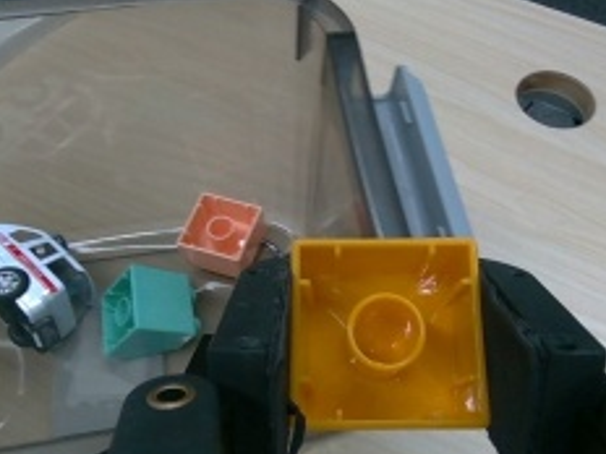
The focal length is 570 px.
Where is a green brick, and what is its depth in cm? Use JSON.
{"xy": [147, 311], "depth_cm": 24.7}
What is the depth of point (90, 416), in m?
0.25
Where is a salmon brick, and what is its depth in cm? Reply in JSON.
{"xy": [225, 230], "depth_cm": 27.9}
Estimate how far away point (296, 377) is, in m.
0.09
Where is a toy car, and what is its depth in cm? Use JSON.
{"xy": [19, 280], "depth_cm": 23.7}
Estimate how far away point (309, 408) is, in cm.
9.4
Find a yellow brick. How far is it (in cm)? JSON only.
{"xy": [390, 335], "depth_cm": 9.7}
